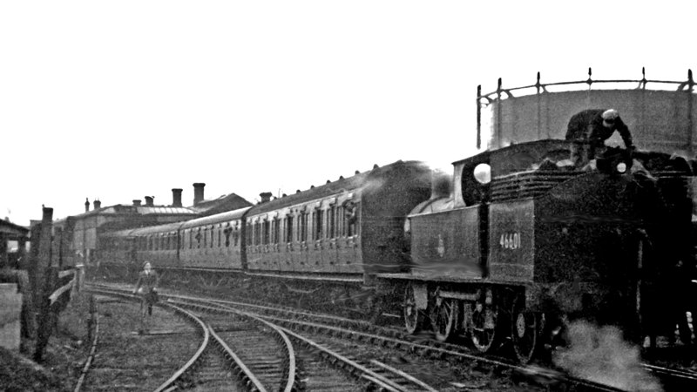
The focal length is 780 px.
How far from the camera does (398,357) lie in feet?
34.9

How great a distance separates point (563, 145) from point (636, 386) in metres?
3.05

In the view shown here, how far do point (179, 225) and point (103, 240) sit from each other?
16658 mm

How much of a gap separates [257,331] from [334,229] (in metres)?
2.92

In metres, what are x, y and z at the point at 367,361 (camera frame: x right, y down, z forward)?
(0.25, 2.19, 10.41)

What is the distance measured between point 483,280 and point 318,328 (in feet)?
19.0

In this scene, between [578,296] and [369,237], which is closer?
[578,296]

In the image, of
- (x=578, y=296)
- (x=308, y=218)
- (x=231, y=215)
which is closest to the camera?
(x=578, y=296)

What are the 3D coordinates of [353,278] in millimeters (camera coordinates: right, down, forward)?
(96, 1655, 15734)

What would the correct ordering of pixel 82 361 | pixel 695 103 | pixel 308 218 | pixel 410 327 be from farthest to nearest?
pixel 695 103 > pixel 308 218 > pixel 410 327 > pixel 82 361

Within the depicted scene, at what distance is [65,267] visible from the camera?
20016mm

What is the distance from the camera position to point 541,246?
28.0 feet

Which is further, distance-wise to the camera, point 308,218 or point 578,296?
point 308,218

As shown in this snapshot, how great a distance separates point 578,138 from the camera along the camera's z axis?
9156 millimetres

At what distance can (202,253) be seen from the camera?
30797 millimetres

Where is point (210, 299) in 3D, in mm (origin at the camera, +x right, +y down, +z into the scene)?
(-4608, 3445, 26125)

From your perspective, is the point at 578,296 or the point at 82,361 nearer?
the point at 578,296

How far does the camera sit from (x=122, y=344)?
43.2ft

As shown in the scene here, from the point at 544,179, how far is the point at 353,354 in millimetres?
4053

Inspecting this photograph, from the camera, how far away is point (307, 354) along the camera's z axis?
38.2 ft

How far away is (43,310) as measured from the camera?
1029 cm

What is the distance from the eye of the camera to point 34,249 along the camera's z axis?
11.9 meters

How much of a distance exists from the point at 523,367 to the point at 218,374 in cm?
382
